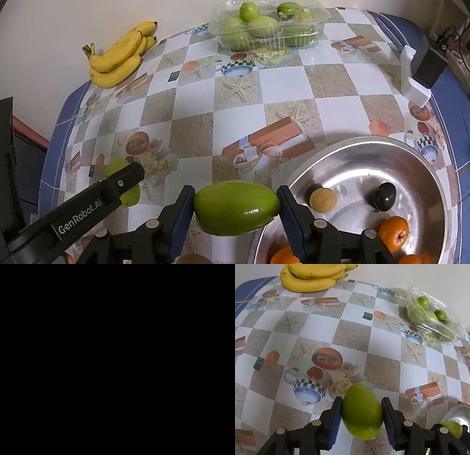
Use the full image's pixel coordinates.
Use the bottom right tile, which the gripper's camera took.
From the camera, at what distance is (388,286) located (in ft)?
1.109

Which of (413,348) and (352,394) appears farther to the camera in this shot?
(413,348)

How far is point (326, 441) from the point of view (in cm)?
6.4

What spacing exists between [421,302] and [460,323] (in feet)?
0.674

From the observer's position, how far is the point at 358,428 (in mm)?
92

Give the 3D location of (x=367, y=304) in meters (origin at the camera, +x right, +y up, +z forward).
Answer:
(0.037, 0.141, 0.287)

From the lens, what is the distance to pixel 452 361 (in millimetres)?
252

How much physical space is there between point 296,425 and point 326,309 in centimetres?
23.6

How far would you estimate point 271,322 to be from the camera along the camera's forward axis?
0.224 meters

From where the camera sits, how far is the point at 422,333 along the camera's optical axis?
10.69 inches

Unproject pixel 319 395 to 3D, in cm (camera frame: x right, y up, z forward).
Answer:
(-5.2, -5.5, 17.8)

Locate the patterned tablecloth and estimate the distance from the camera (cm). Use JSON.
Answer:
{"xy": [354, 335], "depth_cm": 23.5}

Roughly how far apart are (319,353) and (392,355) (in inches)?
5.37

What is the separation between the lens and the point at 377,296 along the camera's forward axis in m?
0.310

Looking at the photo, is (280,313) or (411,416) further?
(280,313)

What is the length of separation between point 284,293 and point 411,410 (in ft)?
1.368

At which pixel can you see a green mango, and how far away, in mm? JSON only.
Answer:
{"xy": [362, 412], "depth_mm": 94}

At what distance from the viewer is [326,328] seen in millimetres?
232

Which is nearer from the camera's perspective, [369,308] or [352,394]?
[352,394]
